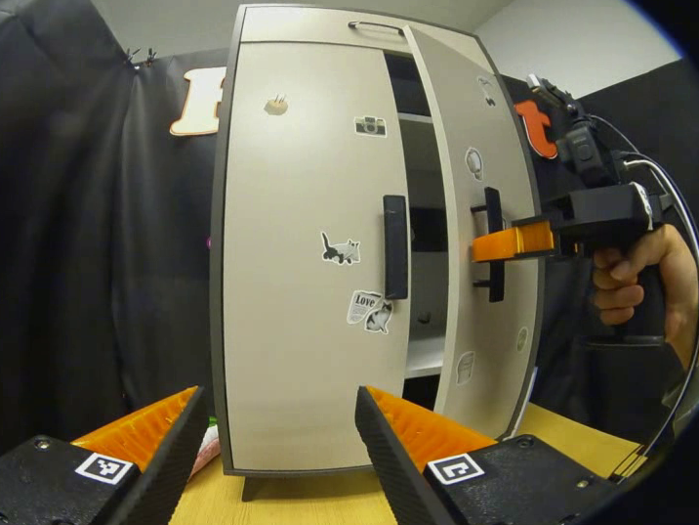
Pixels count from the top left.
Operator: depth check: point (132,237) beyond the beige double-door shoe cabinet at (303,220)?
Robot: Yes.
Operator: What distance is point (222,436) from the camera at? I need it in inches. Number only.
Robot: 14.5
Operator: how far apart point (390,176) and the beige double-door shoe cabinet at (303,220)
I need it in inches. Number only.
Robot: 5.7
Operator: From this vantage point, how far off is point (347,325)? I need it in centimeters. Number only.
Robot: 40.8
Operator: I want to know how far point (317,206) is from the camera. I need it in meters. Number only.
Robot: 0.402
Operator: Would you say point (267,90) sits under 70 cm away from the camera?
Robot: Yes.
